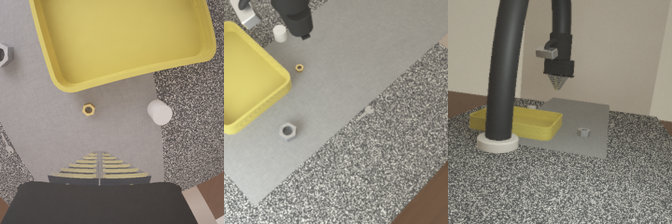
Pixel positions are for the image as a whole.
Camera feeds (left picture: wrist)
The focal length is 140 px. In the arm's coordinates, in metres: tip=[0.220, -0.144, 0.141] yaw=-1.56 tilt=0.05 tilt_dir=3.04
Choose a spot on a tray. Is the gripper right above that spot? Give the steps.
Tray: at (119, 38)
Going straight down, the gripper lands at: (100, 116)
Gap right in the picture ≈ 0.024 m
Gap up in the picture ≈ 0.110 m
Picture right, in the arm's axes = (cos(yaw), sin(yaw)) = (cos(-1.56), sin(-1.56)) = (0.011, -1.000)
Picture up, in the arm's axes = (-sin(yaw), cos(yaw)) = (1.000, 0.011)
Move = gap right × picture right + gap up × picture up = 0.024 × (0.011, -1.000) + 0.110 × (1.000, 0.011) = (0.110, -0.023) m
Target = tip + move = (0.220, -0.144) + (0.110, -0.023) = (0.330, -0.167) m
Length of the move = √(0.110² + (-0.023)²) = 0.112 m
Lined up (within 0.02 m)? 0.112 ≥ 0.02, so no
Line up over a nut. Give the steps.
Nut: at (86, 111)
Going straight down, the gripper lands at: (100, 116)
Gap right in the picture ≈ -0.020 m
Gap up in the picture ≈ 0.008 m
Picture right, in the arm's axes = (cos(yaw), sin(yaw)) = (cos(-1.56), sin(-1.56)) = (0.011, -1.000)
Picture up, in the arm's axes = (-sin(yaw), cos(yaw)) = (1.000, 0.011)
Move = gap right × picture right + gap up × picture up = -0.020 × (0.011, -1.000) + 0.008 × (1.000, 0.011) = (0.008, 0.020) m
Target = tip + move = (0.220, -0.144) + (0.008, 0.020) = (0.228, -0.124) m
Length of the move = √(0.008² + 0.020²) = 0.022 m
Lined up before moving (within 0.02 m)? 0.022 ≥ 0.02, so no
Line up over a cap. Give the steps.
Cap: at (159, 112)
Going straight down, the gripper lands at: (100, 116)
Gap right in the picture ≈ 0.078 m
Gap up in the picture ≈ 0.017 m
Picture right, in the arm's axes = (cos(yaw), sin(yaw)) = (cos(-1.56), sin(-1.56)) = (0.011, -1.000)
Picture up, in the arm's axes = (-sin(yaw), cos(yaw)) = (1.000, 0.011)
Move = gap right × picture right + gap up × picture up = 0.078 × (0.011, -1.000) + 0.017 × (1.000, 0.011) = (0.018, -0.078) m
Target = tip + move = (0.220, -0.144) + (0.018, -0.078) = (0.238, -0.222) m
Length of the move = √(0.018² + (-0.078)²) = 0.080 m
Lined up before moving (within 0.02 m)? 0.080 ≥ 0.02, so no
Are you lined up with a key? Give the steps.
Key: at (8, 146)
Going straight down, the gripper lands at: (100, 116)
Gap right in the picture ≈ -0.176 m
Gap up in the picture ≈ -0.065 m
Picture right, in the arm's axes = (cos(yaw), sin(yaw)) = (cos(-1.56), sin(-1.56)) = (0.011, -1.000)
Picture up, in the arm's axes = (-sin(yaw), cos(yaw)) = (1.000, 0.011)
Move = gap right × picture right + gap up × picture up = -0.176 × (0.011, -1.000) + (-0.065) × (1.000, 0.011) = (-0.067, 0.175) m
Target = tip + move = (0.220, -0.144) + (-0.067, 0.175) = (0.153, 0.031) m
Length of the move = √((-0.067)² + 0.175²) = 0.187 m
Lined up (within 0.02 m)? 0.187 ≥ 0.02, so no
